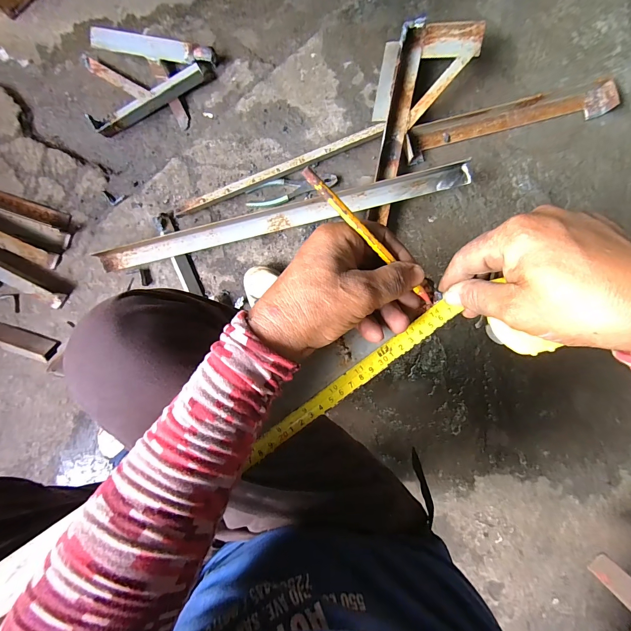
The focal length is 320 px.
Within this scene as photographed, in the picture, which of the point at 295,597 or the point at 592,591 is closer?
the point at 295,597

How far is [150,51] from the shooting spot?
2.202 ft

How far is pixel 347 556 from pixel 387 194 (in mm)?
603

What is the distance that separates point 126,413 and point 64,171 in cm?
71.9

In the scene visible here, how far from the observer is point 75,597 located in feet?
0.49

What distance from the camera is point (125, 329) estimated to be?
0.25 m

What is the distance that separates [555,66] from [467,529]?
1.09 meters

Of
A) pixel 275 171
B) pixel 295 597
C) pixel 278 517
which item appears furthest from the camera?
pixel 275 171

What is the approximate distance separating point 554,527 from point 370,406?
523mm

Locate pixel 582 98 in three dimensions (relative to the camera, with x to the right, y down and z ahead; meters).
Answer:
(0.608, -0.493, 0.723)

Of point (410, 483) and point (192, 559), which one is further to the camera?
point (410, 483)

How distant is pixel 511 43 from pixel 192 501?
3.411 ft

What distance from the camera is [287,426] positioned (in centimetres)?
25.4

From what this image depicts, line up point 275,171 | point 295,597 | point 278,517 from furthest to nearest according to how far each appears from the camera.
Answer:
1. point 275,171
2. point 278,517
3. point 295,597

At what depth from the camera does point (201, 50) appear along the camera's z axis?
0.68 m

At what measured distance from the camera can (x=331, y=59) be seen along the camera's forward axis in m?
0.71

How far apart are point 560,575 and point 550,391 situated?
445 millimetres

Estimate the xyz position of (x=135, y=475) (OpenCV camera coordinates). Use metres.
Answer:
(-0.098, 0.087, 0.172)

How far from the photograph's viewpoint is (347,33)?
70.7cm

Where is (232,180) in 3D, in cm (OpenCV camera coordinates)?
(-18.4, -30.1, 70.9)

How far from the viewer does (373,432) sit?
0.72 meters

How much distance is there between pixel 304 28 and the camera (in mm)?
718

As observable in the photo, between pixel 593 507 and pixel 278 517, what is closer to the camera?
pixel 278 517
